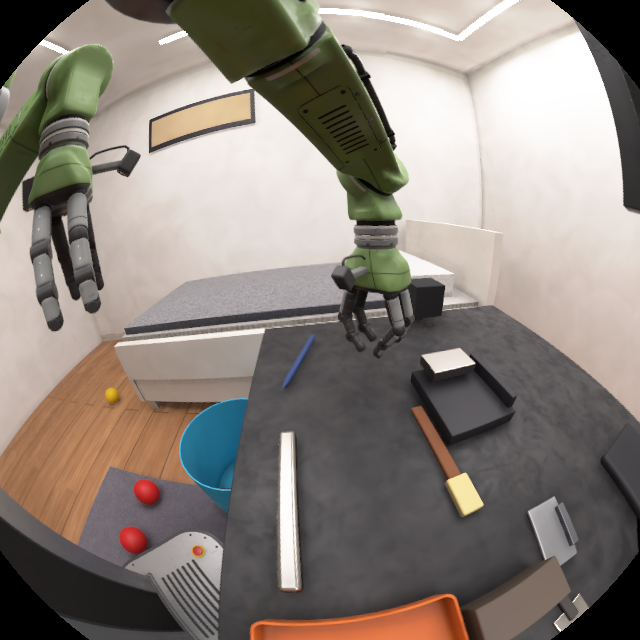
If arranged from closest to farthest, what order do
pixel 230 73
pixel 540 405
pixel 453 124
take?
pixel 230 73, pixel 540 405, pixel 453 124

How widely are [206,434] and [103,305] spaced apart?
2602 mm

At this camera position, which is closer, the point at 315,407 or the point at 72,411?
the point at 315,407

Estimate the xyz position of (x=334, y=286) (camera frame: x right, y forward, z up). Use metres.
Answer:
(0.085, 1.386, 0.197)

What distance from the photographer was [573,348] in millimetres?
1077

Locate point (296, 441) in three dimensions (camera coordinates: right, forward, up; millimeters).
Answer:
(-30, 273, -154)

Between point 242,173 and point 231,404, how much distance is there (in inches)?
73.44

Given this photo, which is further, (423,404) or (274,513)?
(423,404)

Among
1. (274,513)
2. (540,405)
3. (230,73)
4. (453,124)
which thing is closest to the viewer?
(230,73)

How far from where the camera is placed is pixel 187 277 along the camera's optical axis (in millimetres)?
2069

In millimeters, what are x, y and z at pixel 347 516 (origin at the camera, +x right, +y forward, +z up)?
(28, 183, -200)

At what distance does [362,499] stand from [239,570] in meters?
0.150

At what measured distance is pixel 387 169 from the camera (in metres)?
0.222

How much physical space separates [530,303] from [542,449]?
2.135m

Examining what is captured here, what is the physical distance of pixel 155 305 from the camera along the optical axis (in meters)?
1.388

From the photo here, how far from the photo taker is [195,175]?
167.3 cm

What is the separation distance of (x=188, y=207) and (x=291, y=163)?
3.341ft

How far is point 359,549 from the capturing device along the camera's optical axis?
0.147 meters

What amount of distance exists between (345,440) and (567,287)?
210.3 centimetres

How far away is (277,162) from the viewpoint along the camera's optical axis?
67.82 inches

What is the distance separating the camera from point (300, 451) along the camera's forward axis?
26.7 centimetres

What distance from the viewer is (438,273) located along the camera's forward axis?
3.939 feet
